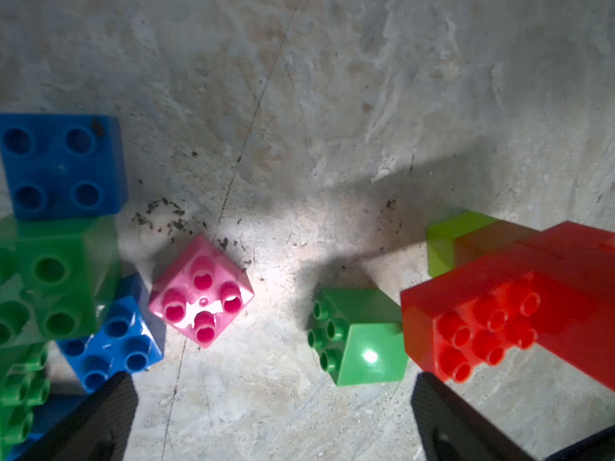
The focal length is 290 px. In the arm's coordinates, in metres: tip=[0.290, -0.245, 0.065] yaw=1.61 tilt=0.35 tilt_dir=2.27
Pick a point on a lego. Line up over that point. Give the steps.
Lego: pixel (201, 291)
Spot straight below the gripper: (249, 309)
Error right in the picture ≈ -0.020 m
Error up in the picture ≈ 0.015 m
Picture right, in the arm's axes = (cos(yaw), sin(yaw)) = (cos(1.61), sin(1.61)) = (-0.039, 0.999)
Picture up, in the arm's axes = (-sin(yaw), cos(yaw)) = (-0.999, -0.039)
Move = error right × picture right + error up × picture up = -0.020 × (-0.039, 0.999) + 0.015 × (-0.999, -0.039) = (-0.014, -0.021) m
New position = tip + move = (0.290, -0.245) + (-0.014, -0.021) = (0.276, -0.266) m
Length of the move = √((-0.014)² + (-0.021)²) = 0.025 m
Lined up already (within 0.02 m)? 0.025 ≥ 0.02, so no
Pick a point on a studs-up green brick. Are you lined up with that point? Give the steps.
Studs-up green brick: pixel (355, 335)
Spot straight below the gripper: (249, 309)
Error right in the picture ≈ 0.048 m
Error up in the picture ≈ -0.013 m
Picture right, in the arm's axes = (cos(yaw), sin(yaw)) = (cos(1.61), sin(1.61)) = (-0.039, 0.999)
Picture up, in the arm's axes = (-sin(yaw), cos(yaw)) = (-0.999, -0.039)
Move = error right × picture right + error up × picture up = 0.048 × (-0.039, 0.999) + (-0.013) × (-0.999, -0.039) = (0.011, 0.048) m
New position = tip + move = (0.290, -0.245) + (0.011, 0.048) = (0.301, -0.197) m
Length of the move = √(0.011² + 0.048²) = 0.049 m
Lined up (within 0.02 m)? 0.049 ≥ 0.02, so no
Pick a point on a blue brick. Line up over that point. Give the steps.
Blue brick: pixel (62, 151)
Spot straight below the gripper: (249, 309)
Error right in the picture ≈ -0.061 m
Error up in the picture ≈ 0.067 m
Picture right, in the arm's axes = (cos(yaw), sin(yaw)) = (cos(1.61), sin(1.61)) = (-0.039, 0.999)
Picture up, in the arm's axes = (-sin(yaw), cos(yaw)) = (-0.999, -0.039)
Move = error right × picture right + error up × picture up = -0.061 × (-0.039, 0.999) + 0.067 × (-0.999, -0.039) = (-0.065, -0.064) m
New position = tip + move = (0.290, -0.245) + (-0.065, -0.064) = (0.225, -0.309) m
Length of the move = √((-0.065)² + (-0.064)²) = 0.091 m
Lined up already (within 0.02 m)? 0.091 ≥ 0.02, so no
